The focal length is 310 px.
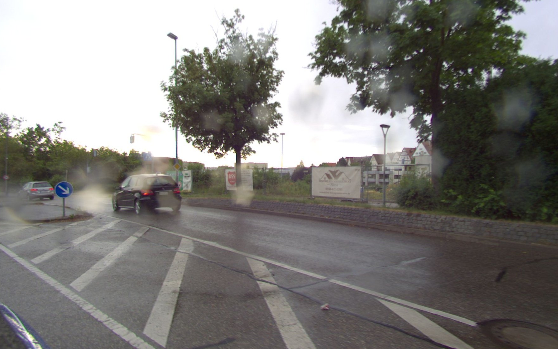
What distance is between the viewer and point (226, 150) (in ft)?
54.8

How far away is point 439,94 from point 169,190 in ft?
32.5

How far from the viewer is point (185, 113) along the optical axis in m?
14.3

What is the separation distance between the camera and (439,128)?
9.98 meters

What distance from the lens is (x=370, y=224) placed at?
854 cm

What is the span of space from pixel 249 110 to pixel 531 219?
40.0 feet

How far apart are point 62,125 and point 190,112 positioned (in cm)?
4769

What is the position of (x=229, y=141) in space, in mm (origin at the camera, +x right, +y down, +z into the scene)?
(-2300, -1463, 14497)

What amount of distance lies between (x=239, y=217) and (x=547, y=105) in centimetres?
862

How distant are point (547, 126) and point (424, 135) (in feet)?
13.1

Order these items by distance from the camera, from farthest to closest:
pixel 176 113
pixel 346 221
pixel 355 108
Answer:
pixel 176 113, pixel 355 108, pixel 346 221

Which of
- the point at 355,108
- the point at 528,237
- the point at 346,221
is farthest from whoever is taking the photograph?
the point at 355,108

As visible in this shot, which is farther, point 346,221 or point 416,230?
point 346,221

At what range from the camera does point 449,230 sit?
7235mm

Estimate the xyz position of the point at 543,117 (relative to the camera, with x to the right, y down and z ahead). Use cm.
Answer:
(532, -112, 641)

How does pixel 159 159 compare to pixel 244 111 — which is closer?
pixel 244 111

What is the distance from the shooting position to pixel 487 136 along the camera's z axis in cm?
738

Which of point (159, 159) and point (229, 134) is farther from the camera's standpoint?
point (159, 159)

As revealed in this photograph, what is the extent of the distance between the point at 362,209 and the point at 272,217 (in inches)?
118

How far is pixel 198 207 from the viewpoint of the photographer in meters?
14.7

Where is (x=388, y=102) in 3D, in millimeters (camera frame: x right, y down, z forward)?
(3666, -2350, 10648)

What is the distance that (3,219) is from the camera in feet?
38.4

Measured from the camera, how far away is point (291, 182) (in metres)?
26.6
